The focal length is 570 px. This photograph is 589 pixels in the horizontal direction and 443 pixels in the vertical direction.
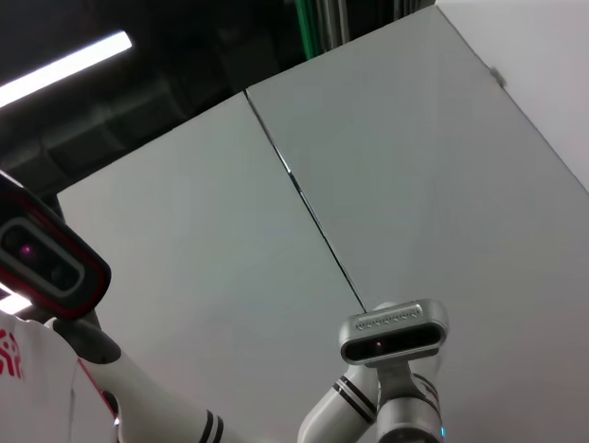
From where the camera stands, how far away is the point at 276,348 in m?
0.849

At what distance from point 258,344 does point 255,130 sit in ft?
1.218

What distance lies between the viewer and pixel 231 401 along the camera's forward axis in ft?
2.721

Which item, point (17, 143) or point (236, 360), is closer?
point (236, 360)

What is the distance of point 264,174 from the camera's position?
962 mm

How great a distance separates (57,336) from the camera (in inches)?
15.88

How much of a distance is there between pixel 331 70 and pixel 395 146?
0.628ft

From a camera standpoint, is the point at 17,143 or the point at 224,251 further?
the point at 17,143

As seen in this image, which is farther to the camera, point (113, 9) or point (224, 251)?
point (113, 9)

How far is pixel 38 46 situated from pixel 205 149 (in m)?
2.042

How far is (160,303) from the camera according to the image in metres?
0.915

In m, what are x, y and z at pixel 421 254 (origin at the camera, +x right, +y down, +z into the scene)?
(0.194, 0.051, 0.873)

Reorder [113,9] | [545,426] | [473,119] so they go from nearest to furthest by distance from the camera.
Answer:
[545,426], [473,119], [113,9]

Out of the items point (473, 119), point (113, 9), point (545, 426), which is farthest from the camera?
point (113, 9)

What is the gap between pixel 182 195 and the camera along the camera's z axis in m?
0.982

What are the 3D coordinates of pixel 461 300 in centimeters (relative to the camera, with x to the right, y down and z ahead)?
(24.4, 11.5, 83.9)

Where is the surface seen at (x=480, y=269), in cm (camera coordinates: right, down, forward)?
(27.7, 7.2, 85.4)

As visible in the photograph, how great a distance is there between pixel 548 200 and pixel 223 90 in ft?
8.514

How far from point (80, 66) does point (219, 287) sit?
2.280m

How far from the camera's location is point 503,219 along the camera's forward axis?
881 mm

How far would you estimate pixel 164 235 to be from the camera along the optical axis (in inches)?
37.78

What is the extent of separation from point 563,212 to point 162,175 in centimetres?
65.8

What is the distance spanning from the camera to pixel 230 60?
10.078ft
